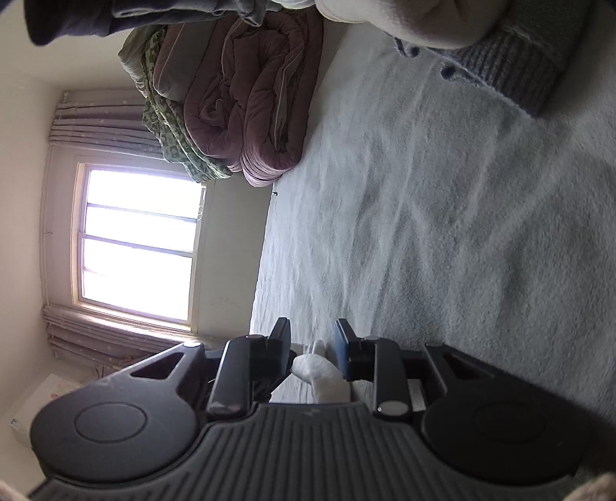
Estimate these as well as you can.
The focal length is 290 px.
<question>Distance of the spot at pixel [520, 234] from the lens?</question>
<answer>77 mm</answer>
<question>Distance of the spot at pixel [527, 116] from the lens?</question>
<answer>72 mm</answer>
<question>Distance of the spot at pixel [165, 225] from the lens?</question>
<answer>2265 mm</answer>
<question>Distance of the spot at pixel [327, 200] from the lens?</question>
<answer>316 mm</answer>
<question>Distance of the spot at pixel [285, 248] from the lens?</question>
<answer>583 mm</answer>
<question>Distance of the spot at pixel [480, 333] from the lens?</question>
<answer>89 mm</answer>
